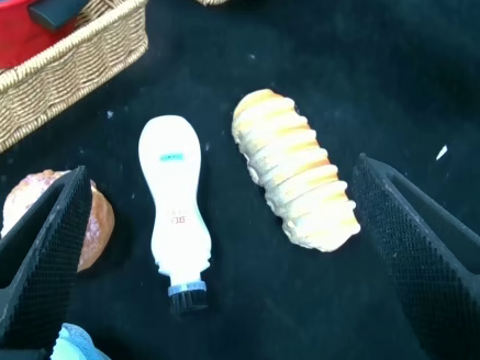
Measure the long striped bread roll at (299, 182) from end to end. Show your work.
Physical size ~ 14.3 cm
Edge pixels: (248, 96), (338, 246)
Size in the image = sqrt((338 - 248)**2 + (246 - 96)**2) = 175 px
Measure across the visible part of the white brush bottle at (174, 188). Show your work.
Physical size ~ 14.8 cm
Edge pixels: (164, 115), (191, 310)
Size in the image = sqrt((191 - 164)**2 + (310 - 115)**2) = 197 px
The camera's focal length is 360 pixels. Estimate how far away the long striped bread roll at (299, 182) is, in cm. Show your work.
Distance from the camera = focal length * physical size / size in the image = 360 * 14.3 / 175 = 29.4 cm
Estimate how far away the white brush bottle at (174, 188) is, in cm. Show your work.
Distance from the camera = focal length * physical size / size in the image = 360 * 14.8 / 197 = 27.0 cm
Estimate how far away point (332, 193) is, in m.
0.27
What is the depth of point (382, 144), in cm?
33.8
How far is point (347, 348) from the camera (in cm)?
25.9
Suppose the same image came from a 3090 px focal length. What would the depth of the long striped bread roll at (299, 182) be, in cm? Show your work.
Distance from the camera = focal length * physical size / size in the image = 3090 * 14.3 / 175 = 252.5 cm
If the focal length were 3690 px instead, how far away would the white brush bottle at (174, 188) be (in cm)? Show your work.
Distance from the camera = focal length * physical size / size in the image = 3690 * 14.8 / 197 = 277.2 cm
